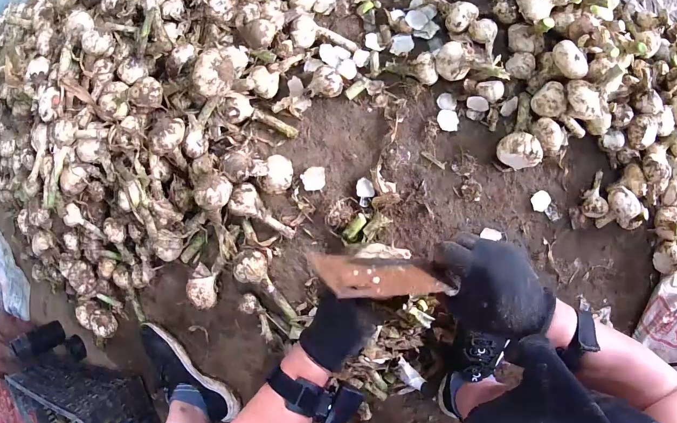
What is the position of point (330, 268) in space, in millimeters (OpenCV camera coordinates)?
(-6, 40, 233)

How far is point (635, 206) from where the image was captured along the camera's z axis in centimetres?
34.3

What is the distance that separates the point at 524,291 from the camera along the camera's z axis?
0.250m

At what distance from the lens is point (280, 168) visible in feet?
1.541

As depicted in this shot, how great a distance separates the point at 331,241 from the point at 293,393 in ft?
0.814

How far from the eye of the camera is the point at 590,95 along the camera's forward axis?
327mm

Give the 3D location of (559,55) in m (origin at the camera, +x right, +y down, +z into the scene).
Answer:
(0.284, -0.214, 0.334)

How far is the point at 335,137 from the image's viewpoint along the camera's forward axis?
0.484 meters

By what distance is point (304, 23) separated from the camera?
441 millimetres

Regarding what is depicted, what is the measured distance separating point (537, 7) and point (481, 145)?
0.230 meters

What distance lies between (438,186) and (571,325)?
0.275 metres

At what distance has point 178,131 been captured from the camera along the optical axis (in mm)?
426

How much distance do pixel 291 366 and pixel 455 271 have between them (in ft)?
0.619

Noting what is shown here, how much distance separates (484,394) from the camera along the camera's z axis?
1.175 ft

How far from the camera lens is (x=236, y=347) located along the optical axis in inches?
21.47

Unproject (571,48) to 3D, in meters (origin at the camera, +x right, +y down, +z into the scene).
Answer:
(0.300, -0.225, 0.323)

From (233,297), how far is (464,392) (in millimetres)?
403

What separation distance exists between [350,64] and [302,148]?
148 millimetres
